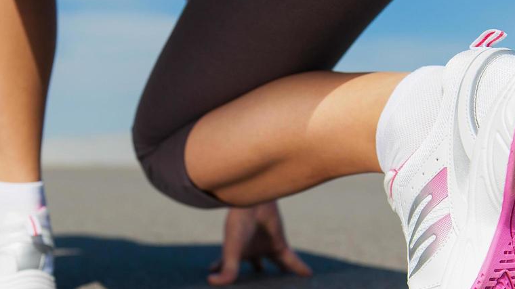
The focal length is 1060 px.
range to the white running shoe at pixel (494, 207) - 69.2 cm.
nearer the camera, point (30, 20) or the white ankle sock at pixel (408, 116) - The white ankle sock at pixel (408, 116).
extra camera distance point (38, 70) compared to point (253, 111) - 13.8 cm.
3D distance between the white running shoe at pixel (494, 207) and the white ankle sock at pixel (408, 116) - 9.2 cm.
